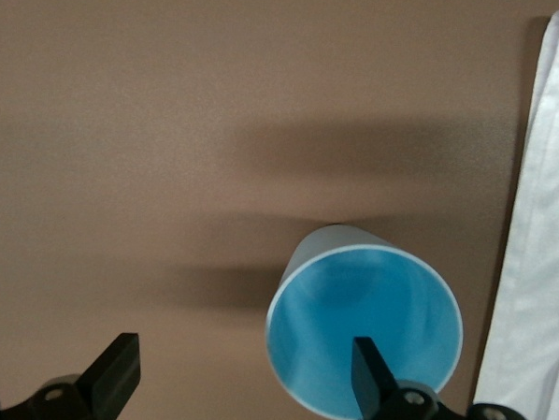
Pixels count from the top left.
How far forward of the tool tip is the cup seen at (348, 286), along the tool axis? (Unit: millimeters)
62 millimeters from the fingertips.
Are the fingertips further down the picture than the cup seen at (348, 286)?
Yes.
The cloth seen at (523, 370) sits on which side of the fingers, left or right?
From what I can see, right.
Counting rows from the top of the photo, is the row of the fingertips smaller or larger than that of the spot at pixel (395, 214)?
The row number is larger for the fingertips.
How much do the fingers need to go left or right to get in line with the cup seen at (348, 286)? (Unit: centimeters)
About 5.9 centimeters to the right.
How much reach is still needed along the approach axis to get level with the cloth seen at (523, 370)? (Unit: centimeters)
6.1 centimeters in the pointing direction.
